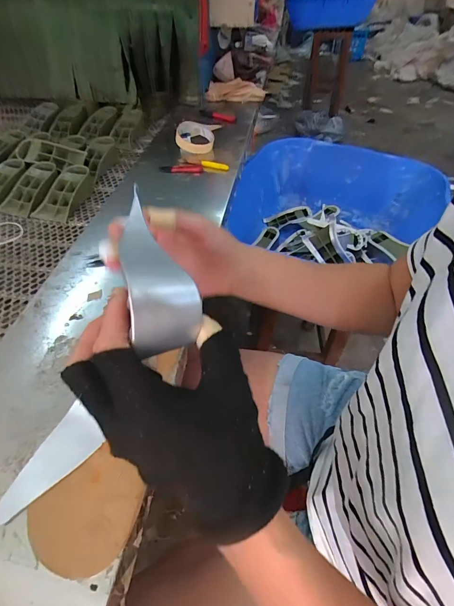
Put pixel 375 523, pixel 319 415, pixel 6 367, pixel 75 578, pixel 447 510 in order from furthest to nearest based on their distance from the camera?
pixel 319 415 → pixel 6 367 → pixel 75 578 → pixel 375 523 → pixel 447 510

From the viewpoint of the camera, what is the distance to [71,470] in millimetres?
286

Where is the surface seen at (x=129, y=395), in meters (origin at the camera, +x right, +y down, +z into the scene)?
(-0.048, 0.045, 0.149)

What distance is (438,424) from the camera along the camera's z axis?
170 millimetres

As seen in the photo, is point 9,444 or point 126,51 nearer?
point 9,444

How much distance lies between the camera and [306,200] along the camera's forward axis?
107.8cm

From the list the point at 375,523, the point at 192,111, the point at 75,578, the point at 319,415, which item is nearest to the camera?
the point at 375,523

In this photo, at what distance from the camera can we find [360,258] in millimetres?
810

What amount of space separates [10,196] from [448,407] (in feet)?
2.51

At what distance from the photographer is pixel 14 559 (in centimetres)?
24.7

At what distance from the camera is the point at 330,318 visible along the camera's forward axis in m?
0.35

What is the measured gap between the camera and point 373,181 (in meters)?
0.99

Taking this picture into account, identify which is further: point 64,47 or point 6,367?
point 64,47

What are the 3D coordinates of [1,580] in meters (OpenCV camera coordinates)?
(-0.184, 0.226, 0.239)

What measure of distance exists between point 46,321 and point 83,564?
0.28 m

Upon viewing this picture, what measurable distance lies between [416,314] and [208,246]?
18.1cm

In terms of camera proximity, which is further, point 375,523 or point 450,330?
point 375,523

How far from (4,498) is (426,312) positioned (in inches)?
15.09

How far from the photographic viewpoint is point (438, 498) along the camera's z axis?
0.15 metres

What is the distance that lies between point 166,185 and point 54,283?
0.33m

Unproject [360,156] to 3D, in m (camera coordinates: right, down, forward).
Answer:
(0.401, -0.443, 0.993)

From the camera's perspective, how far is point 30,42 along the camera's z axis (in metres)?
0.87

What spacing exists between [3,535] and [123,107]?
95.4 centimetres
